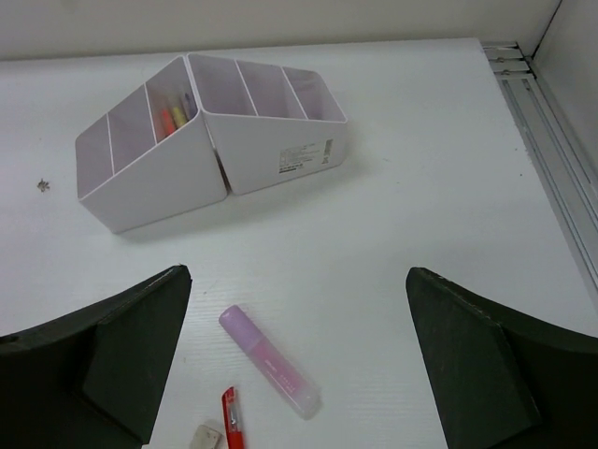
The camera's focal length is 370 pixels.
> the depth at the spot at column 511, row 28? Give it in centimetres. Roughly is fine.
57cm or so.
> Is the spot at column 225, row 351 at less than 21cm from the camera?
no
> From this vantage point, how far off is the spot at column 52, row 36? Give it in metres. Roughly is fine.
Looks like 0.56m.
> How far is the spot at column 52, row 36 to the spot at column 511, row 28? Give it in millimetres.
approx 713mm
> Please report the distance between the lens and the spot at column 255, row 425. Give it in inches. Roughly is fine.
12in from the camera.
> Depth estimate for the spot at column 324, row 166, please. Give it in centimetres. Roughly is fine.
Its depth is about 45cm.
